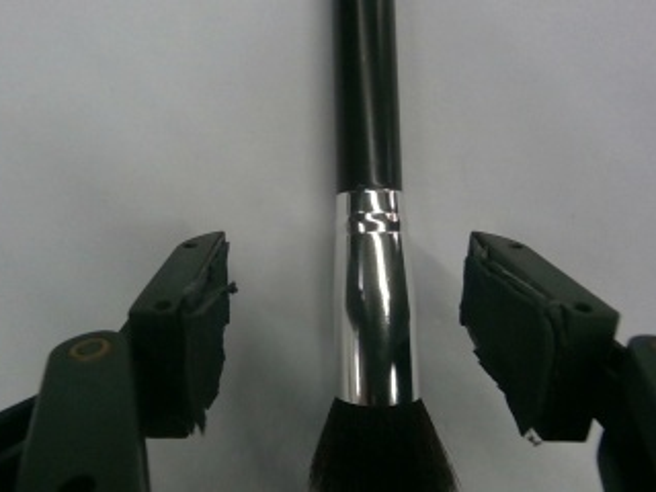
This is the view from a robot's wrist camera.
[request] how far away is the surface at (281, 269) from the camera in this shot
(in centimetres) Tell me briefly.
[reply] 12.3 centimeters or so.
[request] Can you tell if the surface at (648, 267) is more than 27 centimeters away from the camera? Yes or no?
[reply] No.
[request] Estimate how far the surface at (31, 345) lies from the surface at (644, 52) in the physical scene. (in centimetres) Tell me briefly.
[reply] About 19.0 centimeters, straight-line.
